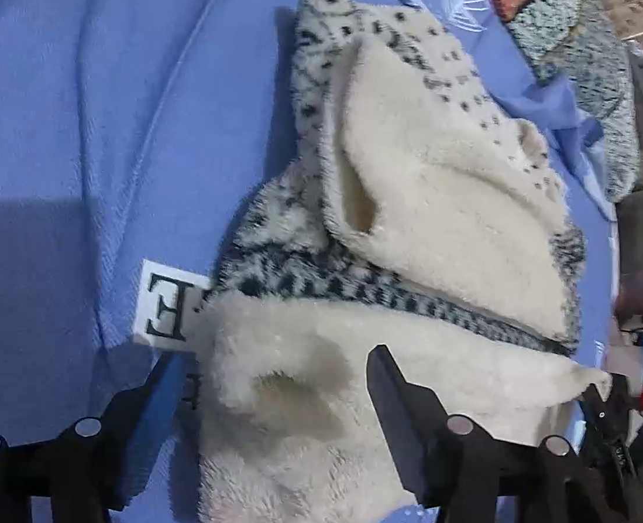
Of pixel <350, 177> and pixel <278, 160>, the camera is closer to pixel <350, 177>.
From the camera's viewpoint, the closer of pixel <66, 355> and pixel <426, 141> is pixel <66, 355>.
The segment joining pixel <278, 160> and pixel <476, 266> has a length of 14 cm.
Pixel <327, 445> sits 14 cm from the camera.
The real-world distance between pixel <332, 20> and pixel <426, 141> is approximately 9 cm.
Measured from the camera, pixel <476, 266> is 22 cm away.
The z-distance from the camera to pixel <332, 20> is 17 cm.
